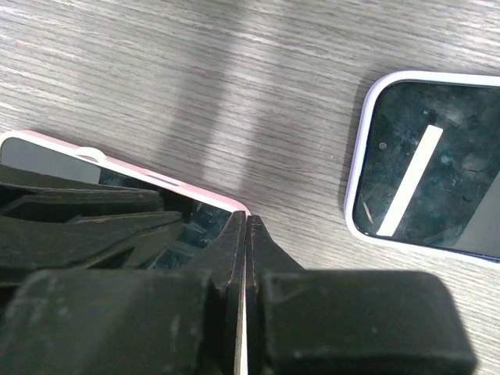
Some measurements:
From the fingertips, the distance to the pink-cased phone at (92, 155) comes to 9 cm.
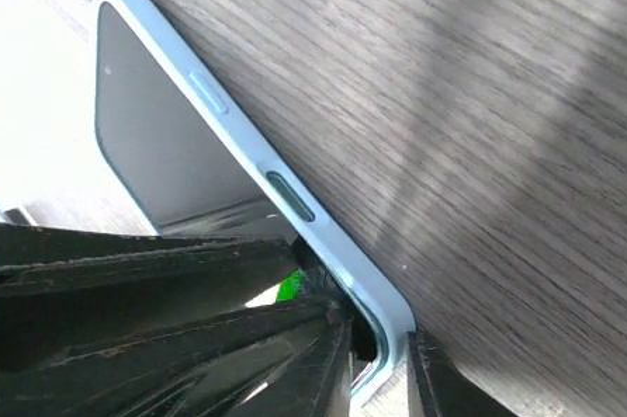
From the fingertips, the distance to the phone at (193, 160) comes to 8 cm.
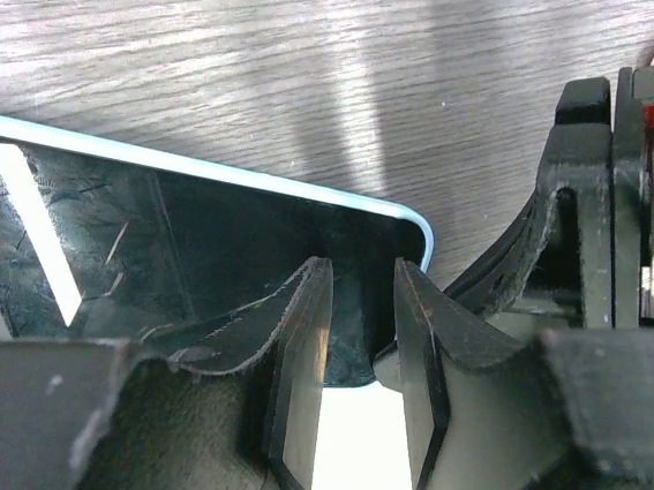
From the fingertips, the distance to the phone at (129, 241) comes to 7 cm.
